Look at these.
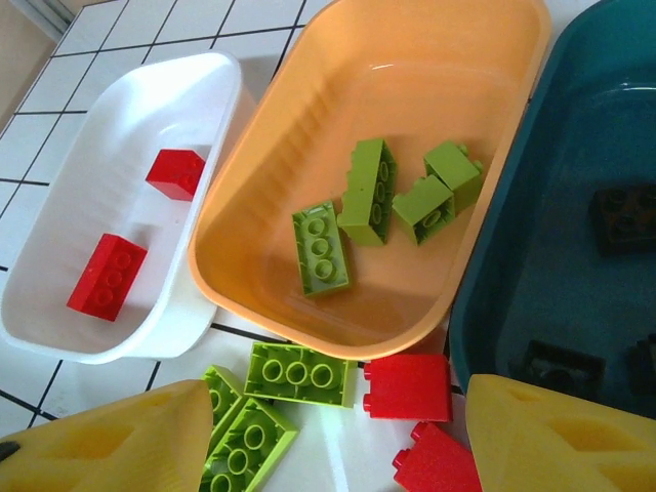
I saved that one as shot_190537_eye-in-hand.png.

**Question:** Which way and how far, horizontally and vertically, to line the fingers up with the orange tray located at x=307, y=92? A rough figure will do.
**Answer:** Left by 2 centimeters, up by 4 centimeters

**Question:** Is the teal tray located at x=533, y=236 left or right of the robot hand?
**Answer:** Right

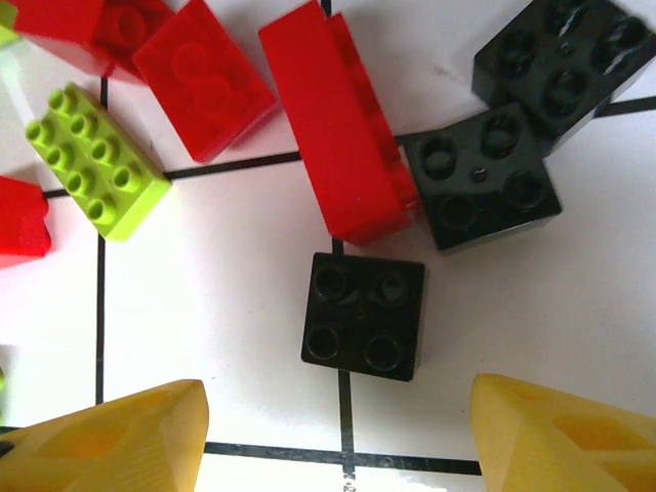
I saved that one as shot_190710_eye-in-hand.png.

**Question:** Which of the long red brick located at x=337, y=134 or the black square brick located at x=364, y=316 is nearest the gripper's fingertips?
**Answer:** The black square brick

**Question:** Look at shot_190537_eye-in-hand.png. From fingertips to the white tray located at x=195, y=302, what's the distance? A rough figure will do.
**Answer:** 19 centimeters

